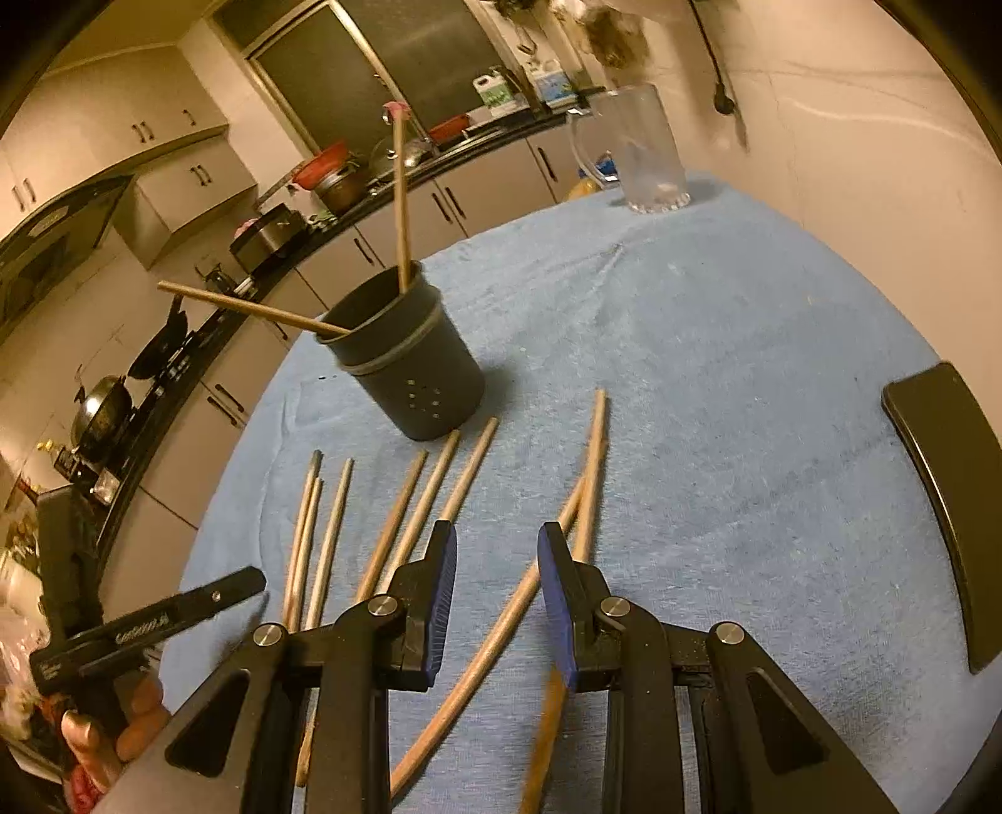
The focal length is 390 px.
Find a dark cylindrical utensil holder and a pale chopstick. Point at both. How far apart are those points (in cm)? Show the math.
Dark cylindrical utensil holder: pixel (405, 351), depth ≈ 21.3 cm
Pale chopstick: pixel (415, 524), depth ≈ 21.9 cm
Difference across the image ≈ 10.0 cm
Depth difference = 21.9 − 21.3 = 0.6 cm
Straight-line distance = √(difference across the image² + depth difference²) = √(10.0² + 0.6²) = 10.0 cm
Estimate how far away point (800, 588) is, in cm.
11.0
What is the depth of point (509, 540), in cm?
19.1
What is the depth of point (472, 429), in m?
0.26
